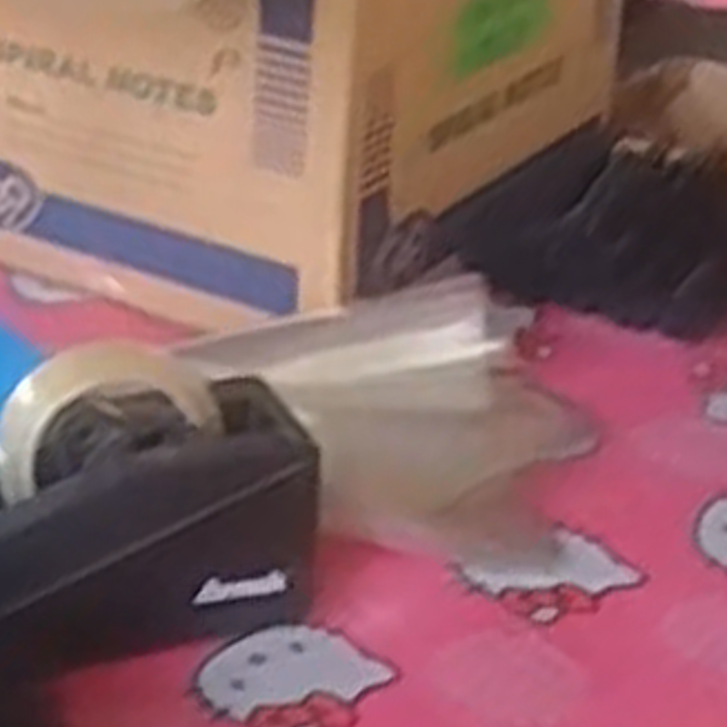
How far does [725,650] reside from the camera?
2.643 feet

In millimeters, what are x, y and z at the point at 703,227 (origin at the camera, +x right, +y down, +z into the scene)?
(231, -92, 1191)

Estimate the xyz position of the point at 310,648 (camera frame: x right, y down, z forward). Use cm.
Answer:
(-2.4, 12.8, 77.7)

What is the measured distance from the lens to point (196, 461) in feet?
2.448

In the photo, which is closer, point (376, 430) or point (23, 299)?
point (376, 430)

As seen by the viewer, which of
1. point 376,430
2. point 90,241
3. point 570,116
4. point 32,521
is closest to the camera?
point 32,521

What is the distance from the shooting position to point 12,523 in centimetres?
72.0

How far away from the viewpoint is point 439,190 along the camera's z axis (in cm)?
112.7

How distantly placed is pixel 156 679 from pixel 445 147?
483 millimetres

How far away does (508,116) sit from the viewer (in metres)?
1.193

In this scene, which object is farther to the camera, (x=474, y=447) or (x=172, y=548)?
(x=474, y=447)

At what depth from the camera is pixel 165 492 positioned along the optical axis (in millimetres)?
735

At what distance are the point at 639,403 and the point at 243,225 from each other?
0.261 meters

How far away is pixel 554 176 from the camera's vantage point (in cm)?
126.0

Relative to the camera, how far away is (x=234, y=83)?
39.22 inches

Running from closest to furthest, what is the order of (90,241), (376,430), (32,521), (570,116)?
1. (32,521)
2. (376,430)
3. (90,241)
4. (570,116)

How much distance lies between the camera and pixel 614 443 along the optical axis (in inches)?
38.21

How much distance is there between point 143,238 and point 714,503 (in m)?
0.394

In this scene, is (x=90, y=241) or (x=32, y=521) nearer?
(x=32, y=521)

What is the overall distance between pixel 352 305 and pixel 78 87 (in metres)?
0.219

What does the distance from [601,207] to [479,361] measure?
0.211 m

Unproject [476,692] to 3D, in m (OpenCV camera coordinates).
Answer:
(0.050, 0.145, 0.764)

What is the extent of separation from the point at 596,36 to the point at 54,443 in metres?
0.664
